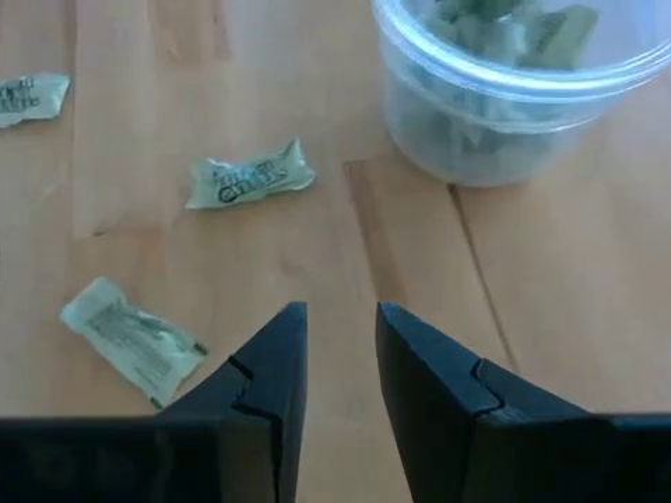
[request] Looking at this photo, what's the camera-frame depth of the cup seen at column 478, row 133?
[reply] 6.2 inches
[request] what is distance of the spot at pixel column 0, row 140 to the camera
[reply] 8.8 inches
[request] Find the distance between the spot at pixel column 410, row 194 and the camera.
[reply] 8.2 inches
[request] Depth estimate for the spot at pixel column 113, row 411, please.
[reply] 6.8 inches
